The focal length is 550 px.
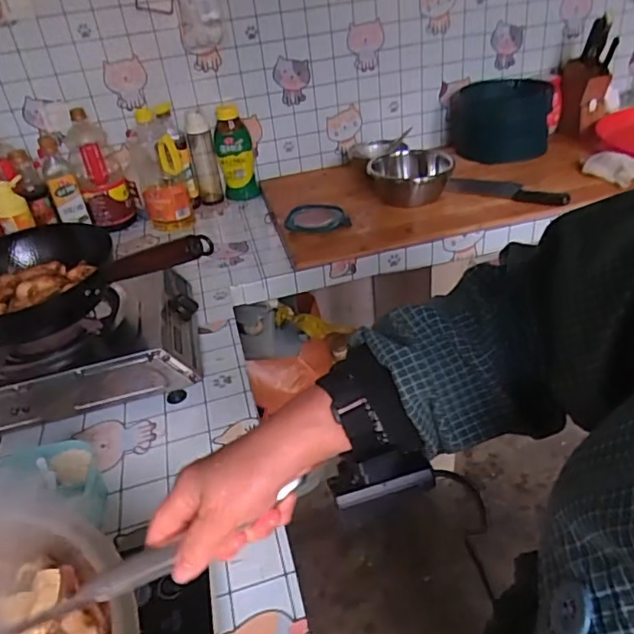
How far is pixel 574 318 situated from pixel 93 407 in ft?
2.28

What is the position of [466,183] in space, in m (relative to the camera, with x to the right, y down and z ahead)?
(0.353, -0.316, 1.292)

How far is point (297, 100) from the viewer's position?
4.608 ft

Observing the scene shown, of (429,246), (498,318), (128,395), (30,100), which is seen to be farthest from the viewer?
(30,100)

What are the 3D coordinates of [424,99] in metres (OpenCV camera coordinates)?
(0.291, -0.588, 1.460)

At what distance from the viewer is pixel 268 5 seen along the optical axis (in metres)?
1.29

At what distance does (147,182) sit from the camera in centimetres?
134.6

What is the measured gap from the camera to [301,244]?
114.2cm

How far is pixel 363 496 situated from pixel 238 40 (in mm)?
1256

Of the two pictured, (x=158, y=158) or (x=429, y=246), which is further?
(x=158, y=158)

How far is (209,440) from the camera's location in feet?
2.56

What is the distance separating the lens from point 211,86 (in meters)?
1.35

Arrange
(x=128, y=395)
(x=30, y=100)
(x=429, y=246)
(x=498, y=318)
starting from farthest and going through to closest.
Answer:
(x=30, y=100) > (x=429, y=246) > (x=128, y=395) > (x=498, y=318)

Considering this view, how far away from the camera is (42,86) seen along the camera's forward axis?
1284mm

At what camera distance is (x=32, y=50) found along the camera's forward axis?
1257 millimetres

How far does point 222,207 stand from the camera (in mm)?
1411

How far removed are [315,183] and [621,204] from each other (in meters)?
1.10

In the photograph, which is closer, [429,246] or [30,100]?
[429,246]

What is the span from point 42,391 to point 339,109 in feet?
3.34

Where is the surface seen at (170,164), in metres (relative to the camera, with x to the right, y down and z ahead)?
(-0.356, -0.374, 1.334)

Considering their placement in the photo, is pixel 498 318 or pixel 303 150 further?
pixel 303 150

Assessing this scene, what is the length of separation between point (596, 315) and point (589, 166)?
110.8 cm

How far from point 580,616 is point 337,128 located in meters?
1.38
